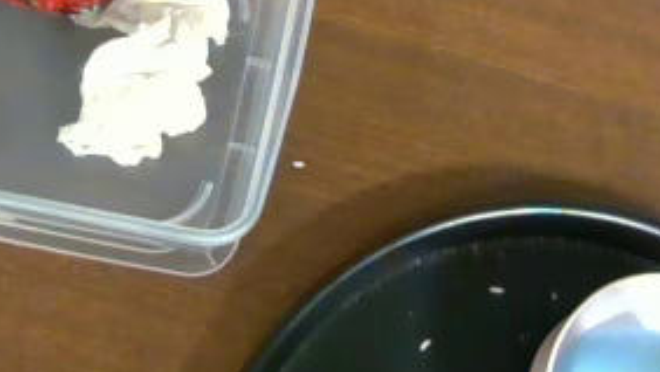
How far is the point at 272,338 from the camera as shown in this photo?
0.358 metres

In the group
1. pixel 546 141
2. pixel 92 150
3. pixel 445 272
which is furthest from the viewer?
pixel 546 141

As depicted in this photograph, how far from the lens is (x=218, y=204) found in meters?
0.376

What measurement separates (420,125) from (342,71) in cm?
5.1

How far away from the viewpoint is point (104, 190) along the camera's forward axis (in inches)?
14.50

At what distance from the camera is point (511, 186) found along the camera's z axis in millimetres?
413

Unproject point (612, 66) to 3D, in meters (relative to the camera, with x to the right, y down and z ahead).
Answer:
(0.161, -0.069, 0.444)

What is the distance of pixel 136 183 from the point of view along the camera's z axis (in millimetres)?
371

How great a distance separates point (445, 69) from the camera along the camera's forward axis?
1.393 feet

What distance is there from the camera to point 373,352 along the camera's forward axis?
1.220ft

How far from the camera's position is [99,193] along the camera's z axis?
0.367 meters

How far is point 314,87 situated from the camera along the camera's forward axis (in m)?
0.408

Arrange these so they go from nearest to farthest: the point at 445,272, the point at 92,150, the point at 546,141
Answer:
the point at 92,150
the point at 445,272
the point at 546,141

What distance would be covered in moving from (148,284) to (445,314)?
0.146m

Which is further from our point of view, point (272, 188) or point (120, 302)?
point (272, 188)

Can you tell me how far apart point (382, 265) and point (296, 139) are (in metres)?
0.080

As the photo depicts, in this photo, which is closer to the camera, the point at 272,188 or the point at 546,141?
the point at 272,188

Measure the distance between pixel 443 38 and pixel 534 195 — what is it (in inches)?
3.94

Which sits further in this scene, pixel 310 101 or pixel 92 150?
pixel 310 101

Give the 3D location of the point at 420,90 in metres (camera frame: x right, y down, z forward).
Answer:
(0.048, -0.053, 0.418)

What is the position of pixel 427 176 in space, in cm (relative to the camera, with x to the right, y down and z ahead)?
(5.0, -0.5, 40.6)
